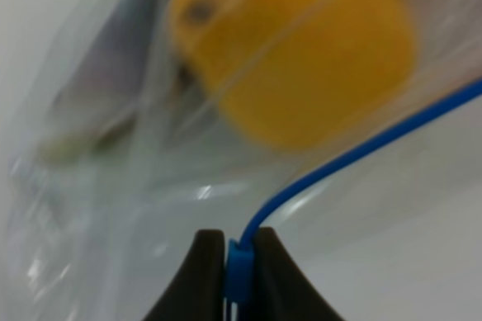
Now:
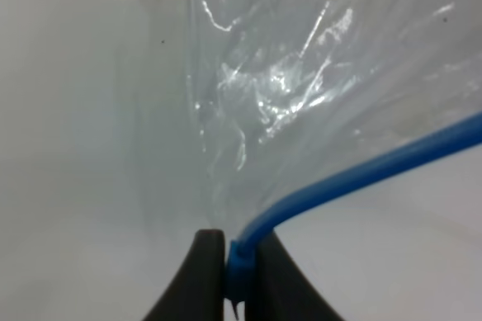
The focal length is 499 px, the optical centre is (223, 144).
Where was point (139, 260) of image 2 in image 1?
out of view
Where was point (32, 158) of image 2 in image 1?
out of view
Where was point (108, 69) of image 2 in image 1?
out of view
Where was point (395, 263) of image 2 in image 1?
out of view
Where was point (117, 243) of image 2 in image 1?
out of view
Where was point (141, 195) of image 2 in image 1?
out of view
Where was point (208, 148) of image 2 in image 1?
out of view
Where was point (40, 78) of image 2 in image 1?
out of view
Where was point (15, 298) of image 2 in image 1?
out of view
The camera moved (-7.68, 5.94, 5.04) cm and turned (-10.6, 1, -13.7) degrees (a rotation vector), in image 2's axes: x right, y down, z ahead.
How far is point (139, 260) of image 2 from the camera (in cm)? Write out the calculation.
Same point in image 1: out of view, so can't triangulate
Estimated depth ≈ 19.6 cm
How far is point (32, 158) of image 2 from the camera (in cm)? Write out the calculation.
Same point in image 1: out of view, so can't triangulate
Estimated depth ≈ 22.0 cm
